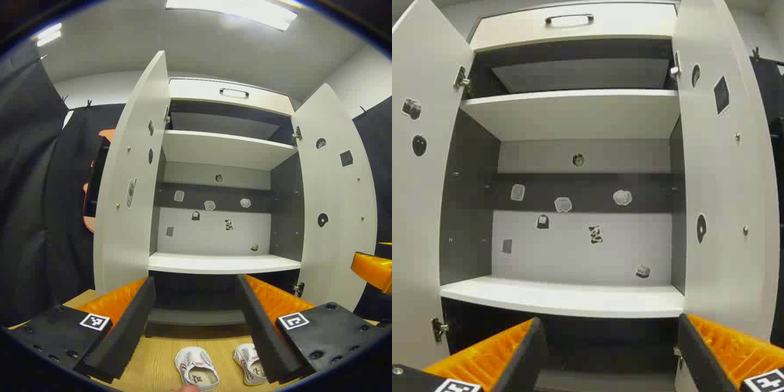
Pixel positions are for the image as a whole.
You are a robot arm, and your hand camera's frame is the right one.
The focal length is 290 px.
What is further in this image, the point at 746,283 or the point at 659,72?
the point at 659,72

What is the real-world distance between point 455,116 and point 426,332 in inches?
20.52

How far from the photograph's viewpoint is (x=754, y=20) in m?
1.493

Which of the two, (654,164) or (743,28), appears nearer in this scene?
(654,164)

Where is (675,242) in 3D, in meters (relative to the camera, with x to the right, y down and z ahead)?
(0.232, 0.144, 0.718)

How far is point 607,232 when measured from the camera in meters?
0.780

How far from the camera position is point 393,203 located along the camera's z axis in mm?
382

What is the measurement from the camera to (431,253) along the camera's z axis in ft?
1.601

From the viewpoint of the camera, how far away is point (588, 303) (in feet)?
1.673

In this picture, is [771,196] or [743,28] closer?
[771,196]

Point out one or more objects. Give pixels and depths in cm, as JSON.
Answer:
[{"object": "shoe cabinet", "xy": [577, 115], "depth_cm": 62.8}]

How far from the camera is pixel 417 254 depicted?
443 millimetres

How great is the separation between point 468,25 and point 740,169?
2216 millimetres

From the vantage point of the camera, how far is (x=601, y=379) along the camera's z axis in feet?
1.654

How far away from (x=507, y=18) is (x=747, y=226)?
747mm

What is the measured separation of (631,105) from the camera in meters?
0.561

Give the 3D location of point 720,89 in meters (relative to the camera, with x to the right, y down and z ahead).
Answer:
(0.156, -0.144, 0.284)

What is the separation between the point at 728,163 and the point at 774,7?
7.770ft
